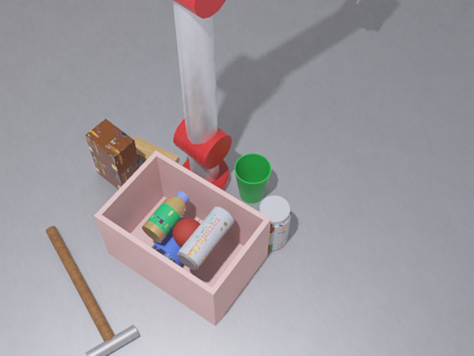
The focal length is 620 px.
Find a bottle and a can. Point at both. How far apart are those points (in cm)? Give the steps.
Bottle: pixel (166, 216), depth: about 127.9 cm
Can: pixel (206, 238), depth: about 123.2 cm
Gap across the image: about 9.4 cm
Depth gap = 127.9 - 123.2 = 4.7 cm
Straight-line distance = sqrt(gap across the image^2 + depth gap^2) = sqrt(9.4^2 + 4.7^2) = 10.5 cm
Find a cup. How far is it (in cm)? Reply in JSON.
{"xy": [252, 173], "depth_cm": 147.2}
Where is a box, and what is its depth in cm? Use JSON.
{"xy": [112, 153], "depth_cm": 136.1}
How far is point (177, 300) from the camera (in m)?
1.335
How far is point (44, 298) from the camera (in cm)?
133.6
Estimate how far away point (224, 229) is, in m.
1.258
